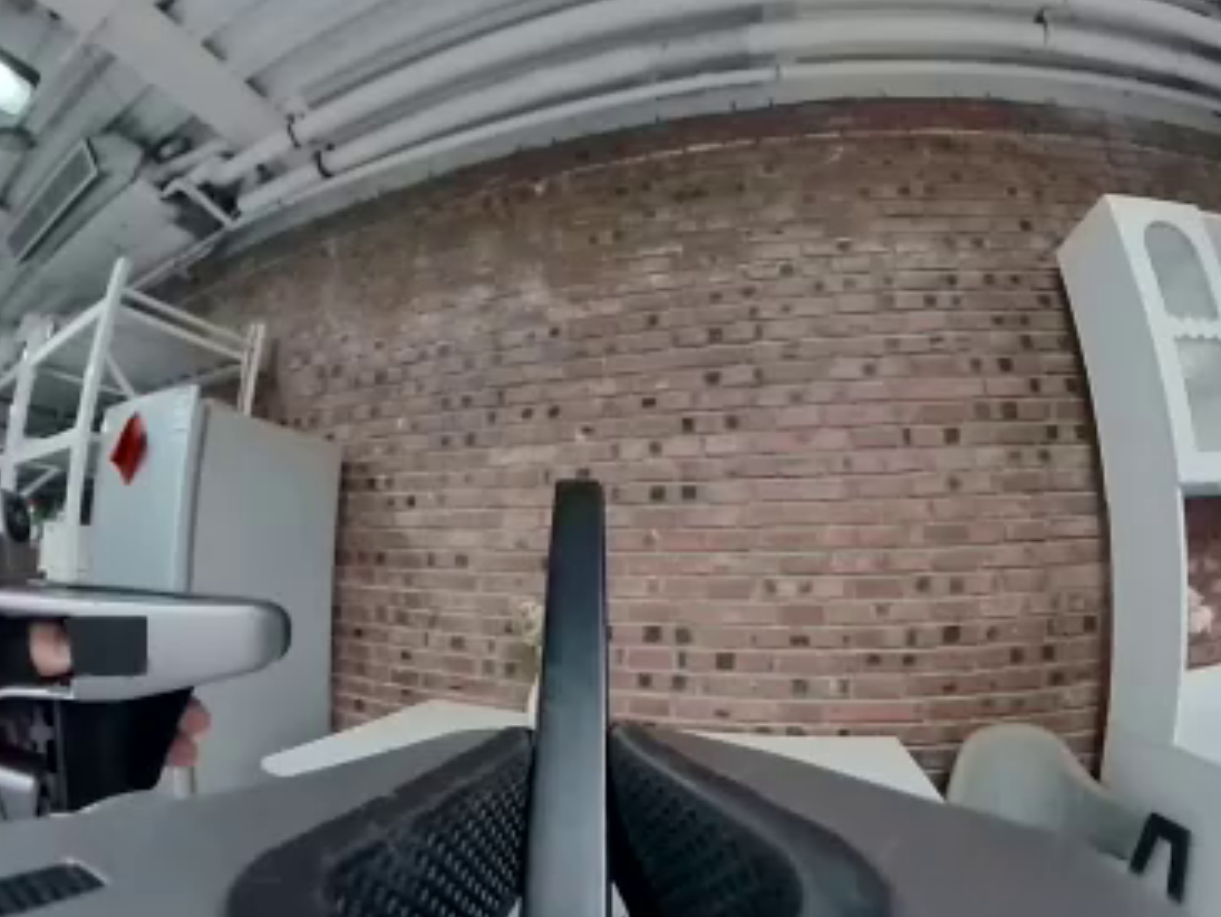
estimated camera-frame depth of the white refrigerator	44.1 inches
